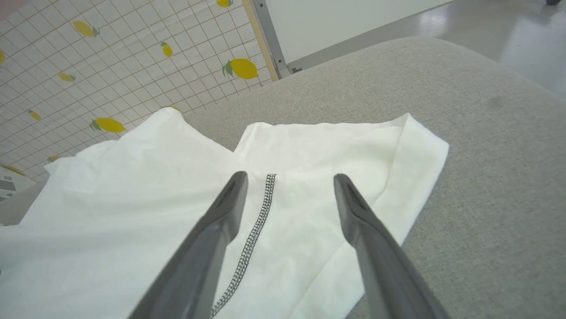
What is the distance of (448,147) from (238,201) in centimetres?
19.2

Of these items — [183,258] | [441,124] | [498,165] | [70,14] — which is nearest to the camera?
[183,258]

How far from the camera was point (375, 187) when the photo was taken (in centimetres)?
18.2

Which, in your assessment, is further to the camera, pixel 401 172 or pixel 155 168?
pixel 155 168

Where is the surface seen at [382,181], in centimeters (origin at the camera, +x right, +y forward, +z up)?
(8.4, 18.4, -2.0)

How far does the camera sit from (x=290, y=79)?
35.2cm

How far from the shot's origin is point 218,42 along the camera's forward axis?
709 millimetres

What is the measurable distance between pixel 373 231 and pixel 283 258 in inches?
4.06

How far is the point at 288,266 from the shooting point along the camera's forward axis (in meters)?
0.16

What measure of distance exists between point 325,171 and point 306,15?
0.88 metres

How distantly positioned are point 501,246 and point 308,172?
0.475 ft

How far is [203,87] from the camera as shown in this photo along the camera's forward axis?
80.9 cm

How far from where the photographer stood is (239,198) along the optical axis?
94 millimetres

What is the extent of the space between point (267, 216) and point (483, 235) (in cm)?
15.6

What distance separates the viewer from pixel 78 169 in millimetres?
291

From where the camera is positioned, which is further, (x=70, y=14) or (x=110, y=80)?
(x=110, y=80)

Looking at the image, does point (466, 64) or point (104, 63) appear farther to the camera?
point (104, 63)

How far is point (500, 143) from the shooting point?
185 mm

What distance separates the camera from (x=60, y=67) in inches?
26.57

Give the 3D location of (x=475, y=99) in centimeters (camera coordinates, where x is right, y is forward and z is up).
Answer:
(20.2, 22.2, 6.2)

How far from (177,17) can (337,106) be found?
2.116ft

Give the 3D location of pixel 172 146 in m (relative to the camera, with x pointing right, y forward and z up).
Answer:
(-0.148, 0.292, 0.015)

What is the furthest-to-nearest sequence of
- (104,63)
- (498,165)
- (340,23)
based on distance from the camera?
(340,23) > (104,63) > (498,165)
